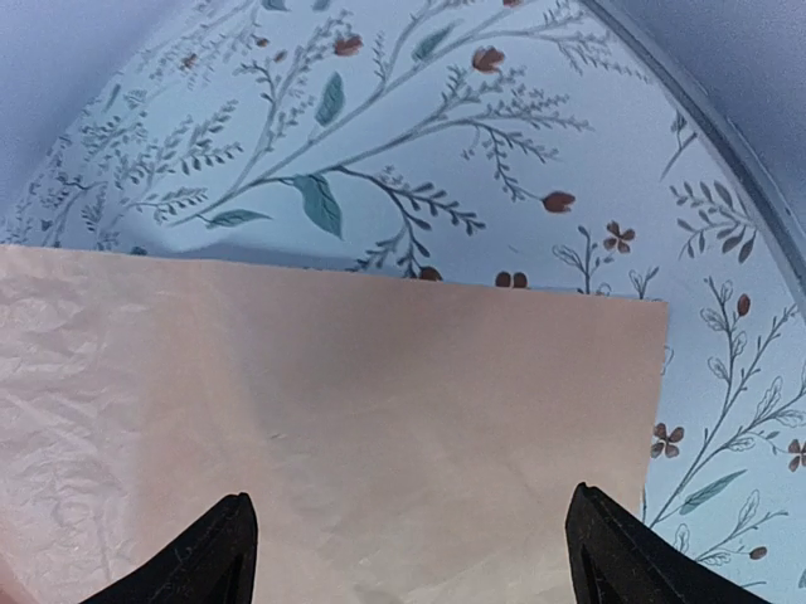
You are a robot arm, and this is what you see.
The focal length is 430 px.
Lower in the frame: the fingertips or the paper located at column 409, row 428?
the fingertips
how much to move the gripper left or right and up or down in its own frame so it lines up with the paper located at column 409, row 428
1 mm right, 22 mm down
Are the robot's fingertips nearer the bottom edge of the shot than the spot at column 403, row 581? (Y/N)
N
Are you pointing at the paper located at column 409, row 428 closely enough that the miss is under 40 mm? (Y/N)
Y
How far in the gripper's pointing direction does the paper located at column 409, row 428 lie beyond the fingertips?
58 mm
